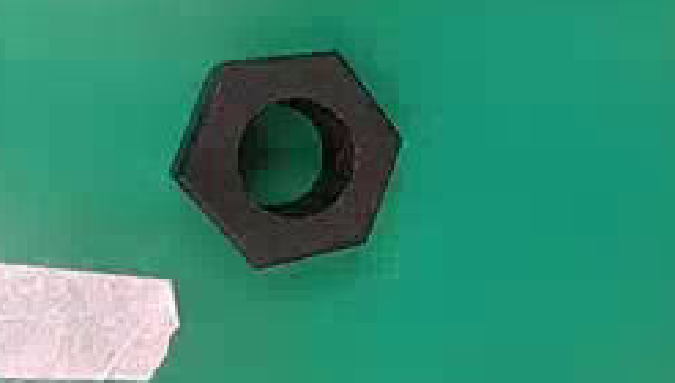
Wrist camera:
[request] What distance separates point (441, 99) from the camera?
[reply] Point (441, 99) sits about 0.332 meters away.
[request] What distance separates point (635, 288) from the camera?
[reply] Point (635, 288) sits about 0.381 meters away.
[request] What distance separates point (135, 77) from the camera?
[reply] Point (135, 77) sits about 0.287 meters away.
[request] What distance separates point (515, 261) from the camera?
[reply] Point (515, 261) sits about 0.351 meters away.
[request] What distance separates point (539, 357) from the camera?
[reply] Point (539, 357) sits about 0.360 meters away.
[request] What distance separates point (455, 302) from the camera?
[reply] Point (455, 302) sits about 0.341 meters away.
